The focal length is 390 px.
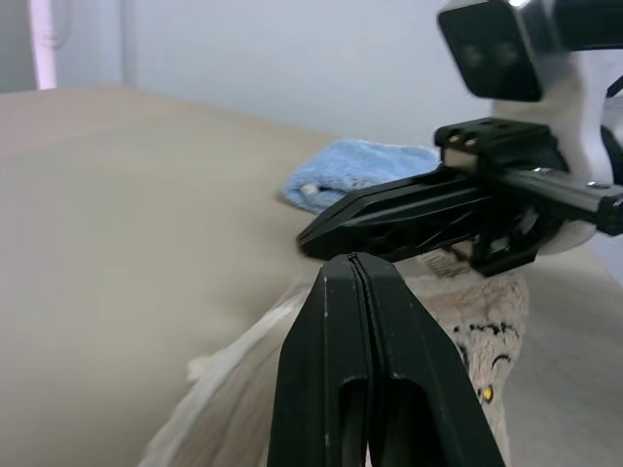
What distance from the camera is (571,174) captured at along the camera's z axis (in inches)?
5.47

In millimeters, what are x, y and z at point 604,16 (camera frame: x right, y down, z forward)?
(95, -72, 125)

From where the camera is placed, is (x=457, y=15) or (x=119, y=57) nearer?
(x=457, y=15)

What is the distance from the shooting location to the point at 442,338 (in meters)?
0.067

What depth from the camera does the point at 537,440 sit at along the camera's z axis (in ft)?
0.582

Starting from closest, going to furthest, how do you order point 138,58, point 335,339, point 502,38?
point 335,339
point 502,38
point 138,58

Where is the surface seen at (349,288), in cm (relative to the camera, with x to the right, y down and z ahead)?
(0.7, 1.0, 7.5)

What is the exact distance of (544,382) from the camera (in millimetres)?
212

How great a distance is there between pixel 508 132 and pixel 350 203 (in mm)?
68

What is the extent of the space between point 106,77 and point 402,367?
998 millimetres

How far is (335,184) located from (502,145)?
20.1cm

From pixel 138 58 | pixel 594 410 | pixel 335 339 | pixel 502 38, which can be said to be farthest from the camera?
pixel 138 58

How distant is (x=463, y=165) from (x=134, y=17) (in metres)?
0.856

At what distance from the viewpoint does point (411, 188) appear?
15.0 centimetres

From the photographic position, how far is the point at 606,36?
0.127 metres

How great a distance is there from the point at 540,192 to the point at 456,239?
3.4cm

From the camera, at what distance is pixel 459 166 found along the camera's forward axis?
0.517 ft

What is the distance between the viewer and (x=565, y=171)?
5.95 inches

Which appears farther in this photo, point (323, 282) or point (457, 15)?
point (457, 15)

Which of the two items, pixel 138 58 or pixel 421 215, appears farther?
pixel 138 58

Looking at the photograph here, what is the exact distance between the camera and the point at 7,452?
0.134 metres

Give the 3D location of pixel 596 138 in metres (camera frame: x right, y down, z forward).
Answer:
(0.109, -0.037, 0.145)
